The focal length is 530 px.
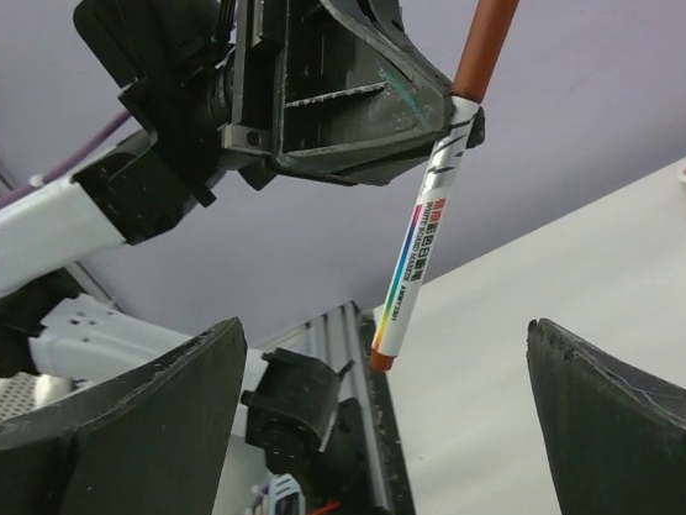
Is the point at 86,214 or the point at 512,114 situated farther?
the point at 512,114

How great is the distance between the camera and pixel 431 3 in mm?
636

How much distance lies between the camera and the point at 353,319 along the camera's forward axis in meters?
0.769

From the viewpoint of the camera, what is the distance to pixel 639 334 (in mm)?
492

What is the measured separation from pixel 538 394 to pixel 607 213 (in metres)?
0.617

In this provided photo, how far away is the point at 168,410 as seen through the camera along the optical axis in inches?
3.97

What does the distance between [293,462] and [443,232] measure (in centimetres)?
42.7

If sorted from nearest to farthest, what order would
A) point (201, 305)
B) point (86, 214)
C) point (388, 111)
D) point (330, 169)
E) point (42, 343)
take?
point (388, 111)
point (330, 169)
point (86, 214)
point (42, 343)
point (201, 305)

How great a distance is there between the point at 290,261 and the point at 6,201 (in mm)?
407

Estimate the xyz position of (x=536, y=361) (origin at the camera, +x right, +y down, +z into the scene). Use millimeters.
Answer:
(52, 28, 138)

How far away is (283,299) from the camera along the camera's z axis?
0.805 m

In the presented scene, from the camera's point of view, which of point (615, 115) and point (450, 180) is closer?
point (450, 180)

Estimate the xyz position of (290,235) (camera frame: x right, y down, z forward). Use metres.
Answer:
(-0.071, -0.031, 0.759)

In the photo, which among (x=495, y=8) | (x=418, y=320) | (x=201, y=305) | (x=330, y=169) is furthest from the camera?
(x=201, y=305)

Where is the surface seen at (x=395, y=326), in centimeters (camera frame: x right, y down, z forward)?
(1.9, 2.5, 18.9)

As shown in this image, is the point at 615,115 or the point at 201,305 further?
the point at 201,305

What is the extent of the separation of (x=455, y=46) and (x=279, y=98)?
50.9 centimetres

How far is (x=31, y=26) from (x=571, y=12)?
62.2 cm

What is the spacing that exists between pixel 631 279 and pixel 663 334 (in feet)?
0.300

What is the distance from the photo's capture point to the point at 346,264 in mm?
785

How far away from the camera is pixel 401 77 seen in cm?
18.3

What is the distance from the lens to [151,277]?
2.539 ft

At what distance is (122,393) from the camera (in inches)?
3.70
